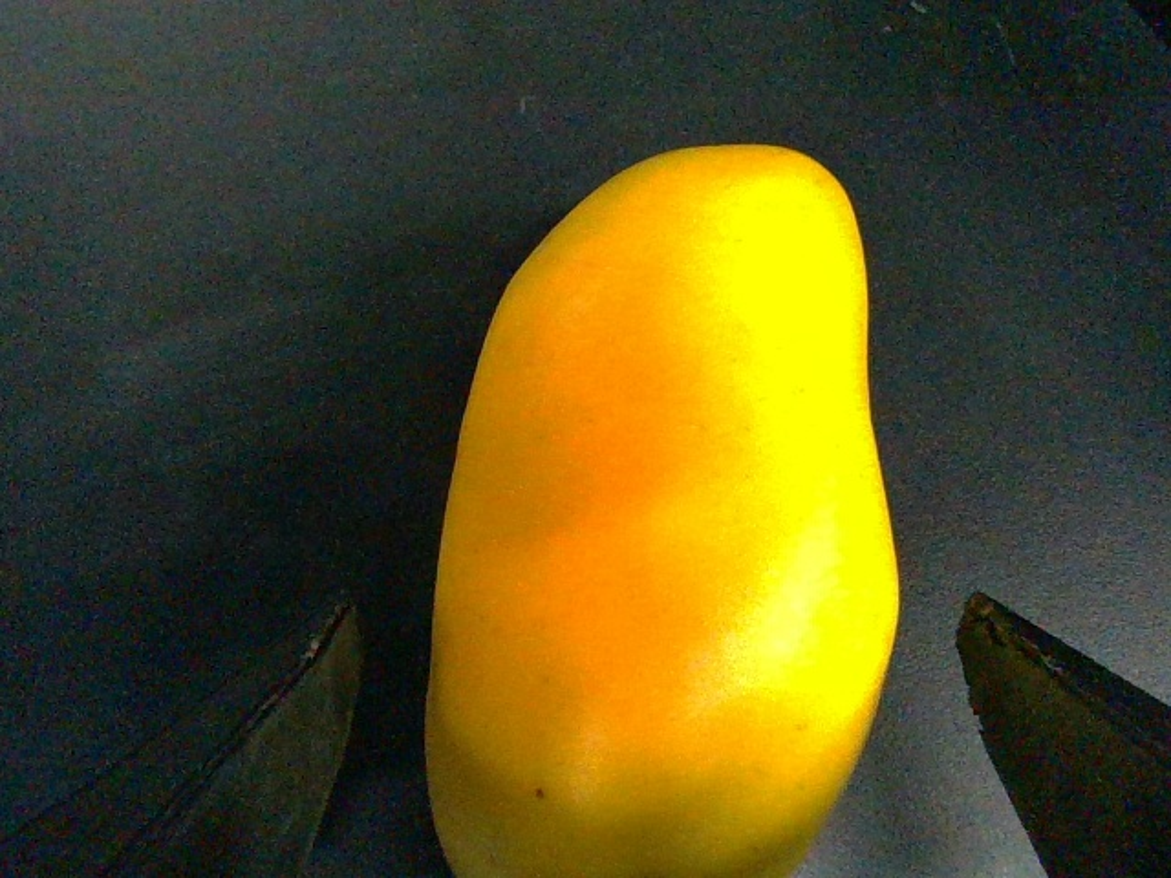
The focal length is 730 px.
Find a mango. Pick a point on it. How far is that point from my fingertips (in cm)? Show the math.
Where the fingertips would meet: pixel (643, 611), depth ~ 10.0 cm
Mango: pixel (668, 580), depth ~ 7.6 cm
Forward = object depth - fingertip depth = 7.6 - 10.0 = -2.4 cm
Right of the fingertips ~ 0.1 cm
Down from the fingertips ~ -0.9 cm
Straight-line distance = sqrt(forward**2 + right**2 + down**2) = sqrt((-2.4)**2 + 0.1**2 + (-0.9)**2) = 2.6 cm
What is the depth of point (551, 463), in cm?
8.4
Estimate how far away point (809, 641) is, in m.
0.077
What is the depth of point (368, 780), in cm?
11.7
